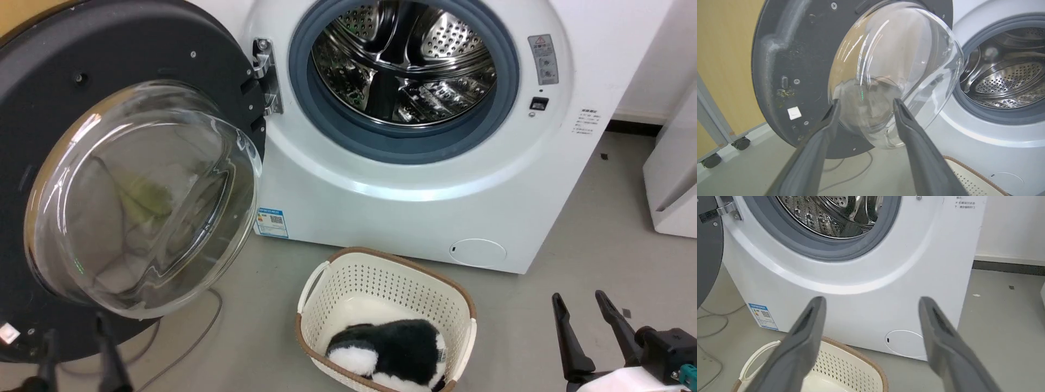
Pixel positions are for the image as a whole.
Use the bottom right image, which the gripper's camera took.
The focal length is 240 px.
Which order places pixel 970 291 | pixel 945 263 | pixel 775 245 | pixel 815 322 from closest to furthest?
pixel 815 322
pixel 945 263
pixel 775 245
pixel 970 291

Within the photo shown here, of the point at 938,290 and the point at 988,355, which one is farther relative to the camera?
the point at 988,355

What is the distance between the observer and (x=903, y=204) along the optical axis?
1.306ft

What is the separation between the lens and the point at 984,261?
3.102 feet

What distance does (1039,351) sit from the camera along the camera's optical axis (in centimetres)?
66.6

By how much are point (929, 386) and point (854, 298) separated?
30.6 cm

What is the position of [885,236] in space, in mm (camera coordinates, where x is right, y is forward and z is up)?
(27, 452, 112)

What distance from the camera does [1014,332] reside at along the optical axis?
0.724 metres

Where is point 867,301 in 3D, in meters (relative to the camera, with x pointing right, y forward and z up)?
(-0.009, 0.547, -0.016)

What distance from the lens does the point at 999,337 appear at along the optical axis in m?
0.718

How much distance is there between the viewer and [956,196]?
1.135ft

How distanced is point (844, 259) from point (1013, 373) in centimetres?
53.7

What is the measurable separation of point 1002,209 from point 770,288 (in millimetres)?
798

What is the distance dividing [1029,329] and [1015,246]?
1.073 feet

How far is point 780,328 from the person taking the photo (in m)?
0.742

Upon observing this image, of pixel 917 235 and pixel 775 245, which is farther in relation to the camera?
pixel 775 245

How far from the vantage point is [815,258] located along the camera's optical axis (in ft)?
1.747
